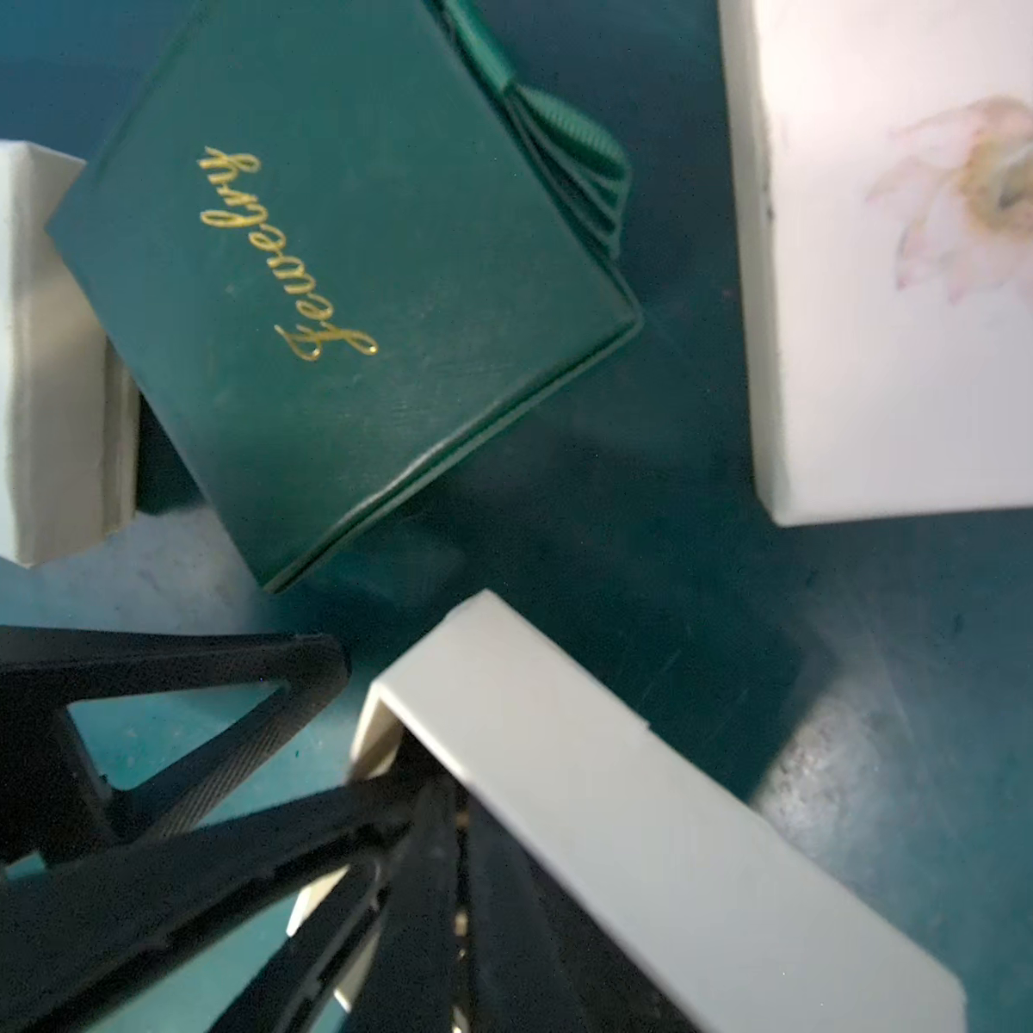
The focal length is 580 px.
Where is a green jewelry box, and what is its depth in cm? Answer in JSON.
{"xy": [337, 227], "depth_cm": 9.6}
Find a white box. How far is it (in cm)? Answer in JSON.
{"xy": [9, 406], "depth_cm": 12.7}
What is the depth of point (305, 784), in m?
0.164
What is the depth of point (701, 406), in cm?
11.3
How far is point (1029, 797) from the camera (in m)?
0.105
